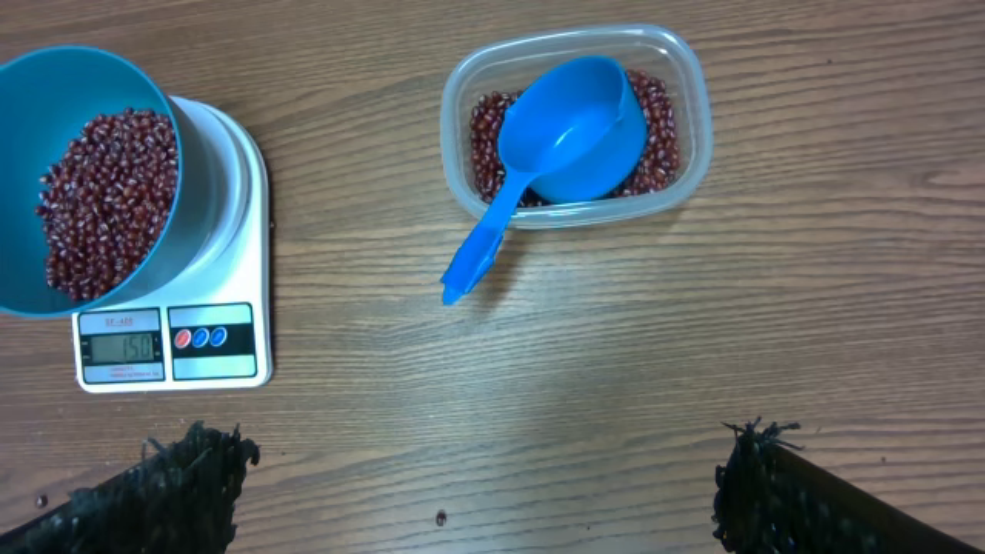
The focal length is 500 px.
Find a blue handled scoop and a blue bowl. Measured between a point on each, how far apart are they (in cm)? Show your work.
Blue handled scoop: pixel (570, 125), depth ~ 34.6 cm
Blue bowl: pixel (85, 176), depth ~ 34.9 cm
Offset in the image plane ~ 34.3 cm
Depth offset = 34.9 - 34.6 = 0.3 cm
Total distance = sqrt(offset in the image plane**2 + depth offset**2) = sqrt(34.3**2 + 0.3**2) = 34.3 cm
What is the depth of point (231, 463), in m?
0.091
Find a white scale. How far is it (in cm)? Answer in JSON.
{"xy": [231, 183], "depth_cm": 35.5}
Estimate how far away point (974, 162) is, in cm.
33.8
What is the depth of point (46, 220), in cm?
35.6
